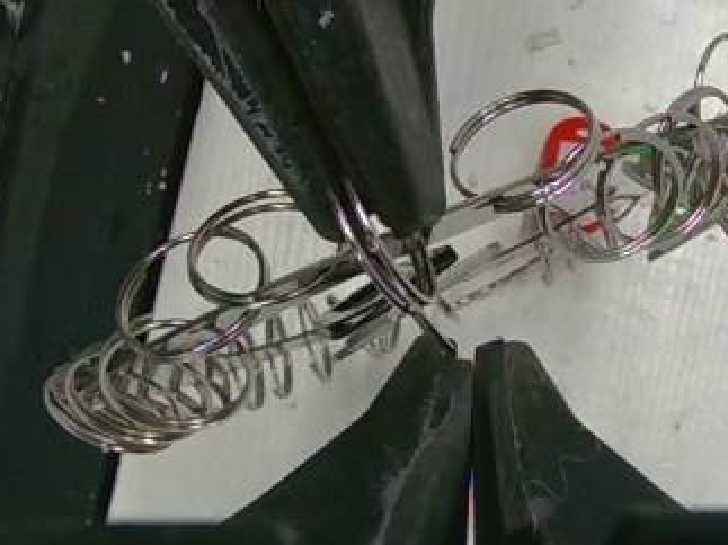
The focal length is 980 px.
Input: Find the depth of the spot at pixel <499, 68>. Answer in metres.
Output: Its depth is about 0.318 m.
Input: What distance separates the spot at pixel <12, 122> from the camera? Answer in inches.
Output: Around 13.5 in.
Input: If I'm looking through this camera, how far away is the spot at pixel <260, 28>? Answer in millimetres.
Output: 107 mm.
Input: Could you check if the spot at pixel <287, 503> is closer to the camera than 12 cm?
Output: Yep
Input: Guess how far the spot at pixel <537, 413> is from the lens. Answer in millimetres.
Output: I'd say 109 mm.
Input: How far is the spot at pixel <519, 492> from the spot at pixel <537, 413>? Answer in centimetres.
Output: Around 2.2 cm.
